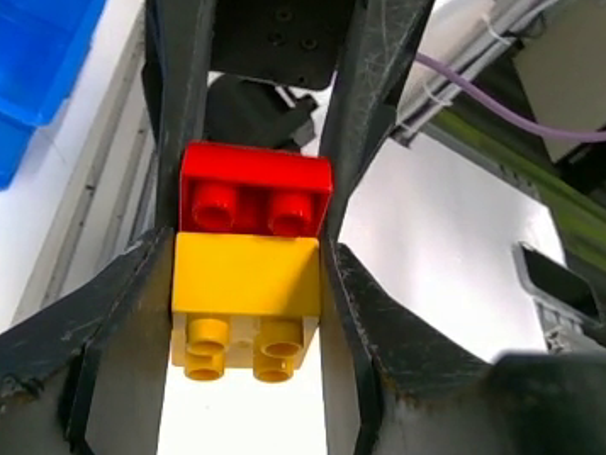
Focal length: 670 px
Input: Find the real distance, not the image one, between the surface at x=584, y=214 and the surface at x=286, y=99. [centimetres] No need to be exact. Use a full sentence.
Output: The actual distance between the surface at x=584, y=214 and the surface at x=286, y=99 is close to 329 cm.
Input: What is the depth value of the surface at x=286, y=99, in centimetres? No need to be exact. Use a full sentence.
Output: The distance between the lens and the surface at x=286, y=99 is 50 cm.
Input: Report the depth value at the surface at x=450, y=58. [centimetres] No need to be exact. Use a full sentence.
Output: In camera coordinates, the surface at x=450, y=58 has a depth of 81 cm.
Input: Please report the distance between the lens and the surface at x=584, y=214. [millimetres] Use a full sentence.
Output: The range from the camera to the surface at x=584, y=214 is 3452 mm.
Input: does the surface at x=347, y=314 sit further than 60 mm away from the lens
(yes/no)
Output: Yes
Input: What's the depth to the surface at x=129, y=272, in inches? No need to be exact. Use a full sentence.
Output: The camera sees the surface at x=129, y=272 at a depth of 5 in.
